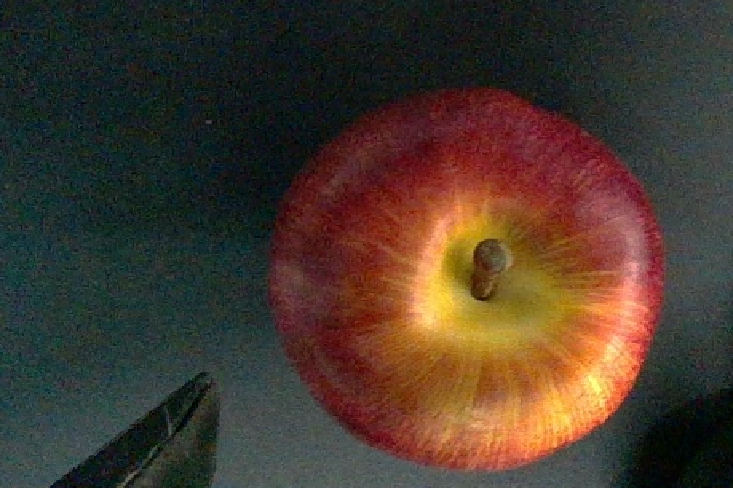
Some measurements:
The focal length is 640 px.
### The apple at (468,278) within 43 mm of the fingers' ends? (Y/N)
Y

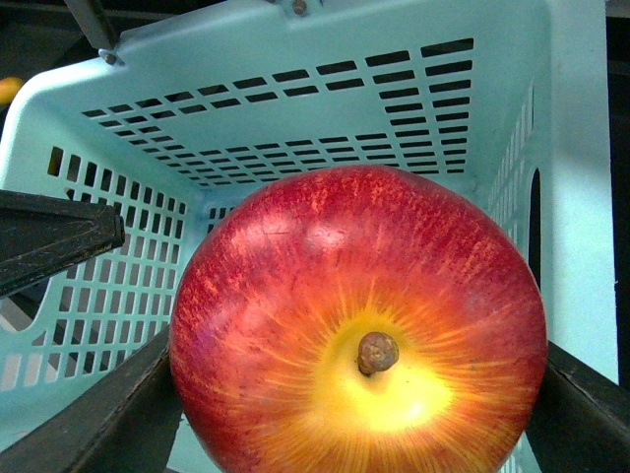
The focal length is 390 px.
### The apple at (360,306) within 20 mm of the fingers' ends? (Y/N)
N

